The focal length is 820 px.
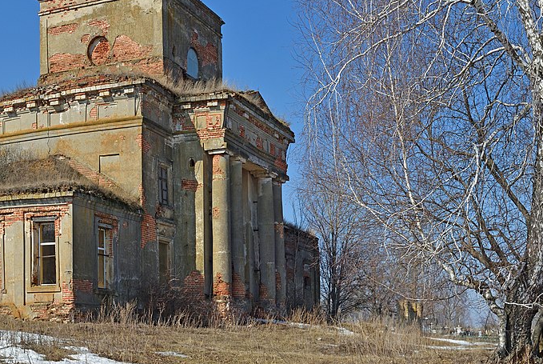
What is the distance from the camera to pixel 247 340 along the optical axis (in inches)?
724

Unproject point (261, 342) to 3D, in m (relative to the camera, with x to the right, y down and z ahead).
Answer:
(-0.22, 3.42, 17.79)

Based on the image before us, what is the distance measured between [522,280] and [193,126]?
18.8 metres

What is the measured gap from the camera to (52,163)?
84.8ft

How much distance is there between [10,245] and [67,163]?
13.7 ft

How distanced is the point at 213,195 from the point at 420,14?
1838 cm

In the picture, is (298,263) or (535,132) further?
(298,263)

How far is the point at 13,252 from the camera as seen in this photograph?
22579 millimetres

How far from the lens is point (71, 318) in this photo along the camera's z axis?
2187cm

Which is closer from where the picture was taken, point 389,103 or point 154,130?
point 389,103

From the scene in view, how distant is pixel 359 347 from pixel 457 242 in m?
6.03

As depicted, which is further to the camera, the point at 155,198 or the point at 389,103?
the point at 155,198

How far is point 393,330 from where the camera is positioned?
15527 millimetres

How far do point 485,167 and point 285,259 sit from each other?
961 inches

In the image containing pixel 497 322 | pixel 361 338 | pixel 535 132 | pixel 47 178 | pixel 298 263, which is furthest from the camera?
pixel 298 263

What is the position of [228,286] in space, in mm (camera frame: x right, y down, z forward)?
(-1412, 3383, 27095)

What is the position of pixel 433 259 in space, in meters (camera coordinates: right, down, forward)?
(1.87, 0.89, 9.59)

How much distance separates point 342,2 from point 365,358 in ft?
17.9

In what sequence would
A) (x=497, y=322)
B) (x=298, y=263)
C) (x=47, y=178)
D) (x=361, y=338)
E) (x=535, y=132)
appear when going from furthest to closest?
(x=298, y=263) → (x=47, y=178) → (x=361, y=338) → (x=497, y=322) → (x=535, y=132)

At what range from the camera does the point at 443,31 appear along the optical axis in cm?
936

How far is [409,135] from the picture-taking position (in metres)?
9.64

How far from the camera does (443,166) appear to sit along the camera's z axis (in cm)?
965

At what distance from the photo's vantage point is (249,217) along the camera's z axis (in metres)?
30.5
